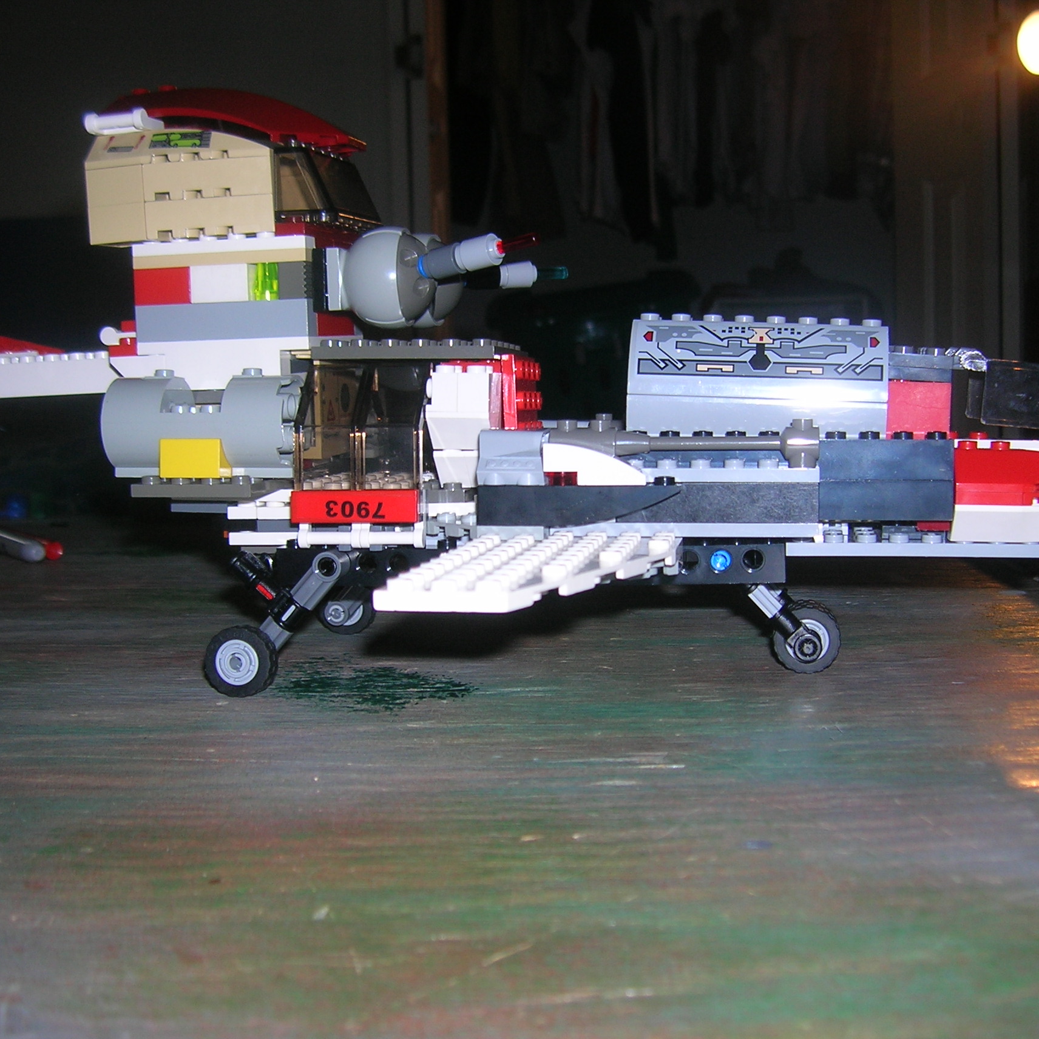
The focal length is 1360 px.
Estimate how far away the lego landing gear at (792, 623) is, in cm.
35.6
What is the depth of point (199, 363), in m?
0.36
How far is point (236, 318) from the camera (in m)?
0.36
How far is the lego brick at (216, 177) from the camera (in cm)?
35.3
